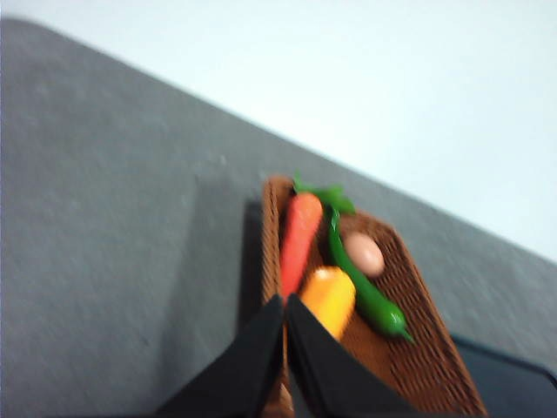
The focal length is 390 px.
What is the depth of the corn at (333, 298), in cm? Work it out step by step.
Real size ≈ 5.4 cm
Endpoints: (310, 273), (350, 317)
Size in the image = √((350 - 310)² + (317 - 273)²) = 59 px
Distance = focal length × real size / size in the image = 390 × 5.4 / 59 = 35.7 cm
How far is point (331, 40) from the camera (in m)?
0.70
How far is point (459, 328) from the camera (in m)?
0.53
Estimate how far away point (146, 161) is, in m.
0.48
